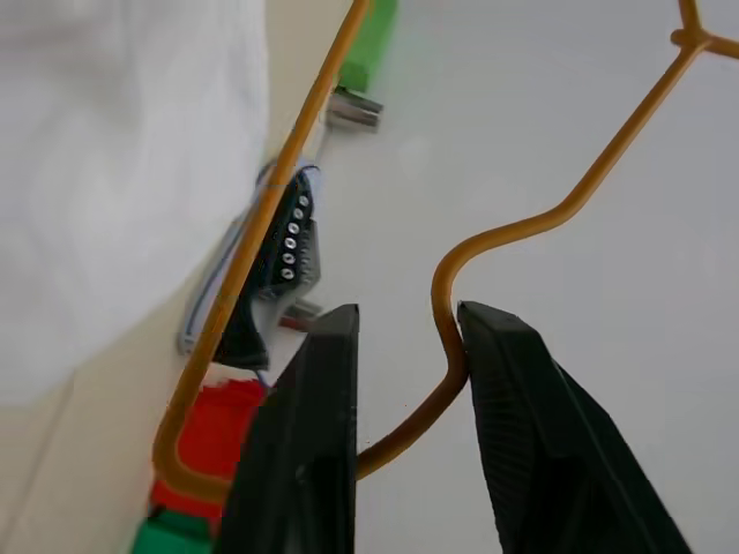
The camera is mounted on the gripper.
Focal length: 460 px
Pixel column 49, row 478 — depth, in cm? About 24.9 centimetres.
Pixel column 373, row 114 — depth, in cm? About 69.0 centimetres.
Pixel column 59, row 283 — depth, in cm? About 19.3 centimetres.
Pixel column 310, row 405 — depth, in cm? About 6.4 centimetres.
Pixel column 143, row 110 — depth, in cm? About 21.0 centimetres.
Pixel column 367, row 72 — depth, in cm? About 66.3 centimetres.
